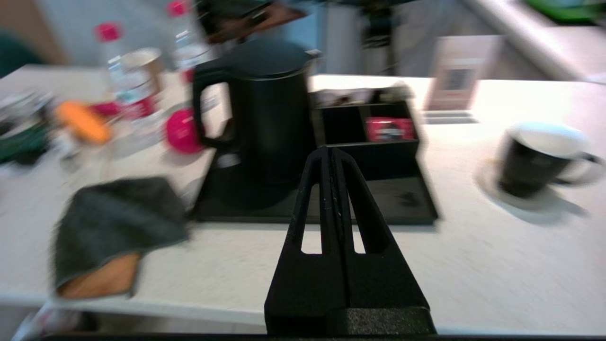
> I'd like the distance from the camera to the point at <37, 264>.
Close to 41.3 centimetres.
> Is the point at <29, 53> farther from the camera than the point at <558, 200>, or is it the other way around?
The point at <29, 53>.
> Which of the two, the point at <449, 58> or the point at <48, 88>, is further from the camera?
The point at <48, 88> is further.
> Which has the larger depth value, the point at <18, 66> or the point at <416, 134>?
The point at <18, 66> sits farther back.
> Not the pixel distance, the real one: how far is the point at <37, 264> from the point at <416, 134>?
Around 58.6 centimetres.
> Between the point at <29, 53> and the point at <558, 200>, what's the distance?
181.5 centimetres
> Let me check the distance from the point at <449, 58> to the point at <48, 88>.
It's about 95.8 centimetres.
